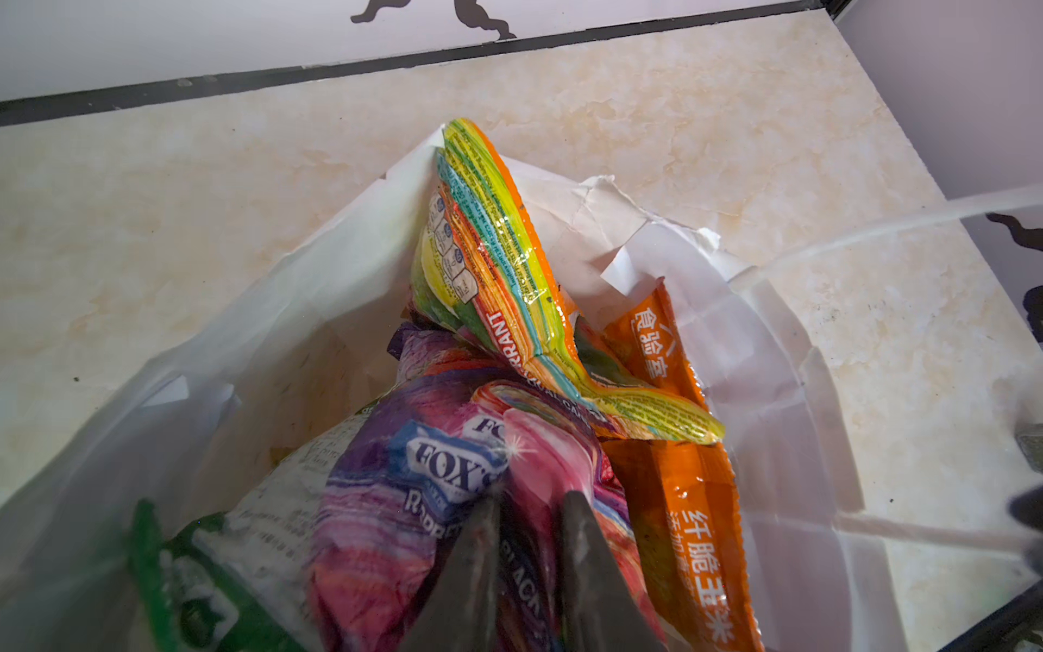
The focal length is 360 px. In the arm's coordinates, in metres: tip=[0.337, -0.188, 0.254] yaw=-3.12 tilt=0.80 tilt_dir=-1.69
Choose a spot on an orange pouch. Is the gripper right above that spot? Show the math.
Orange pouch: at (642, 338)
Where the gripper would land: (525, 519)
Error right in the picture ≈ 0.054 m
Error up in the picture ≈ 0.056 m
Picture right, in the arm's axes = (cos(yaw), sin(yaw)) = (cos(-3.12), sin(-3.12)) = (-1.000, -0.022)
Picture up, in the arm's axes = (-sin(yaw), cos(yaw)) = (0.022, -1.000)
Move = error right × picture right + error up × picture up = 0.054 × (-1.000, -0.022) + 0.056 × (0.022, -1.000) = (-0.053, -0.057) m
New position = tip + move = (0.337, -0.188) + (-0.053, -0.057) = (0.284, -0.245) m
Distance to move = √((-0.053)² + (-0.057)²) = 0.078 m
Lined up (within 0.02 m)? 0.078 ≥ 0.02, so no
